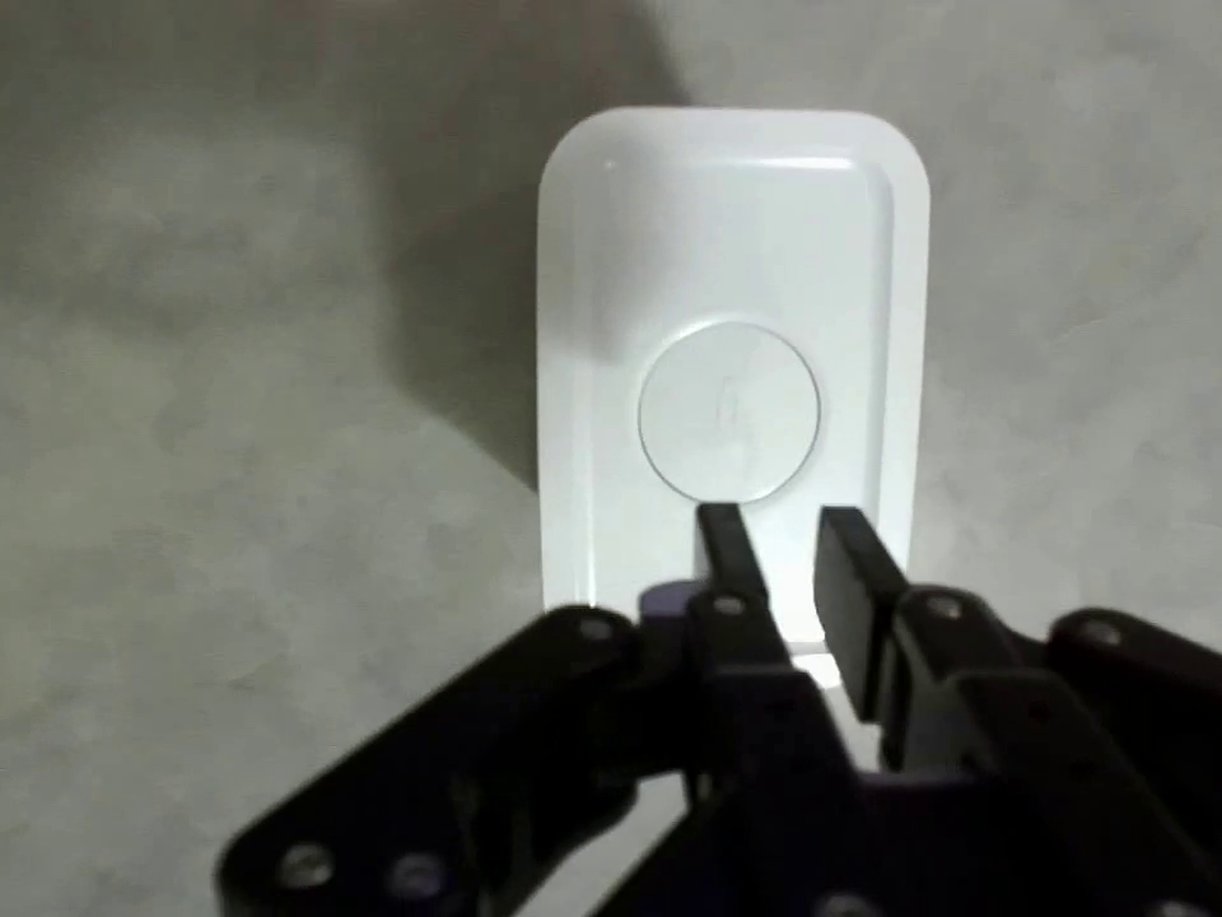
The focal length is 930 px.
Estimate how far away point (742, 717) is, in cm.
9.6
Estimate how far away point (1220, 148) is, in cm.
42.1
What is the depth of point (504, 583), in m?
0.43
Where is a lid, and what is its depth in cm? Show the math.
Position in the image: (747, 242)
Opposite edges: (537, 391), (921, 403)
Span in pixels = sqrt((921 - 537)^2 + (403 - 391)^2) = 384 px
Physical span ≈ 10.7 cm
Depth = focal length * physical span / span in pixels = 930 * 10.7 / 384 = 25.9 cm
